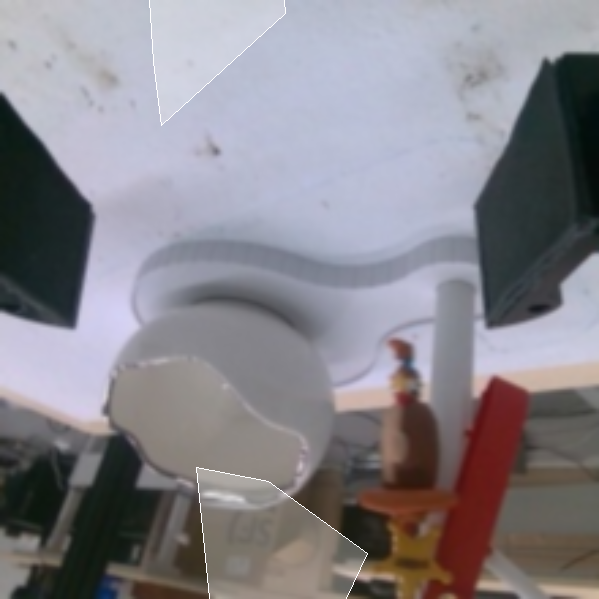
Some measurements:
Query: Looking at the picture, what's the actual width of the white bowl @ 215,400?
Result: About 13.0 cm.
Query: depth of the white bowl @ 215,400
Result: About 37.4 cm.
